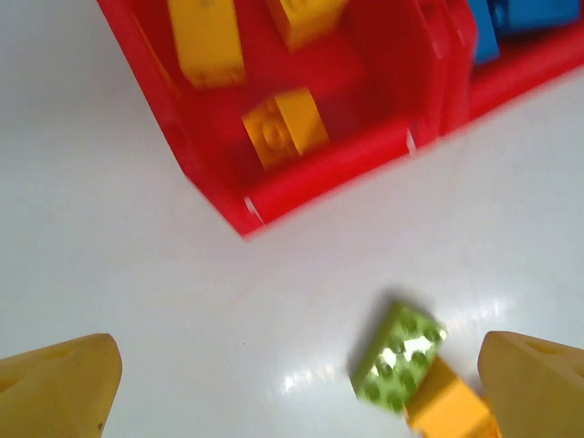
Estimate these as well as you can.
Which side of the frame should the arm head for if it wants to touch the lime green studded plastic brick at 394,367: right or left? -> Right
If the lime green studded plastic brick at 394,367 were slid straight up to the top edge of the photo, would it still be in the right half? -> Yes
